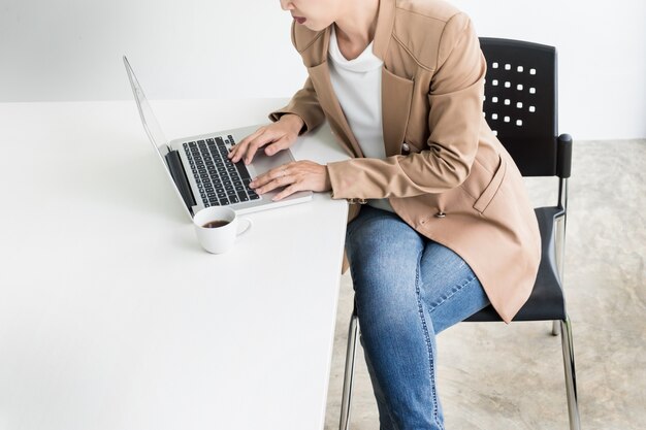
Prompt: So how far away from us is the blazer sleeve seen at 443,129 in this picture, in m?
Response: Somewhere near 2.01 m.

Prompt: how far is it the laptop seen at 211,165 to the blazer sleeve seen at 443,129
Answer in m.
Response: Approximately 0.41 m.

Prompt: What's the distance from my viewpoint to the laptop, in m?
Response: I'd estimate 2.11 m.

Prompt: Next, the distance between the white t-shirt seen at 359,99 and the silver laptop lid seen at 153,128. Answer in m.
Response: 0.36 m or so.

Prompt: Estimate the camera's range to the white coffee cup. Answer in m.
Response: 1.86 m or so.

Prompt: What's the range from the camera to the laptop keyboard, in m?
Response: I'd say 2.08 m.

